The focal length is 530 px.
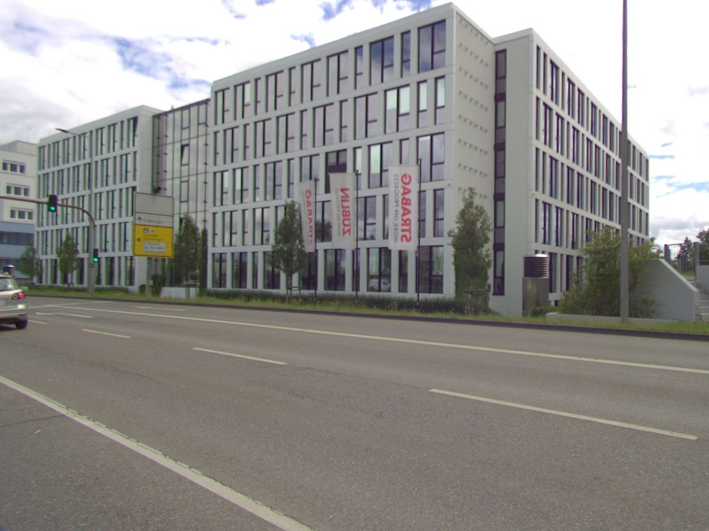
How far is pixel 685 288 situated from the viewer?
51.0 feet

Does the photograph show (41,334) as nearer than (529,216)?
Yes

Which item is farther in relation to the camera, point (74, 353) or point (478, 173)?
point (478, 173)

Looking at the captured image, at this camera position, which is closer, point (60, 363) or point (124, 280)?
point (60, 363)

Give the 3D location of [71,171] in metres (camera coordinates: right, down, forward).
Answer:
(-33.07, -10.82, 65.74)

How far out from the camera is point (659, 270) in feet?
54.4

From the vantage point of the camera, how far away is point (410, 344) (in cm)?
1041

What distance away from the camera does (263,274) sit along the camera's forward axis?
43622 millimetres

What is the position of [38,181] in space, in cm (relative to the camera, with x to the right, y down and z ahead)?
(-4011, -1050, 7193)

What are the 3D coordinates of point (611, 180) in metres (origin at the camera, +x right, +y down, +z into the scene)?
(26.77, -8.63, 52.42)

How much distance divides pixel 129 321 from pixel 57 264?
56.9 metres

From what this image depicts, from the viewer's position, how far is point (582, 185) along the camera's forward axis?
44.3 metres

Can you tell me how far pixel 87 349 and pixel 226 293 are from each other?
112 feet

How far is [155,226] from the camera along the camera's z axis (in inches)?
1231

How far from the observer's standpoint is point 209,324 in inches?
636

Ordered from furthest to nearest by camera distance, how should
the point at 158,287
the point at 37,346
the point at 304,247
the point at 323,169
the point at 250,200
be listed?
the point at 158,287, the point at 250,200, the point at 323,169, the point at 304,247, the point at 37,346

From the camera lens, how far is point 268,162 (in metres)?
43.3

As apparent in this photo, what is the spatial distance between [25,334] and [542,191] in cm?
3233

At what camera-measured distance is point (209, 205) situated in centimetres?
4827

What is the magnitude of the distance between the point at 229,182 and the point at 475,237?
29342 millimetres

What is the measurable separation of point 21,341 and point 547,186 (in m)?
33.3

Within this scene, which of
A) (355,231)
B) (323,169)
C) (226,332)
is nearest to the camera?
(226,332)

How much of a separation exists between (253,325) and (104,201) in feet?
170
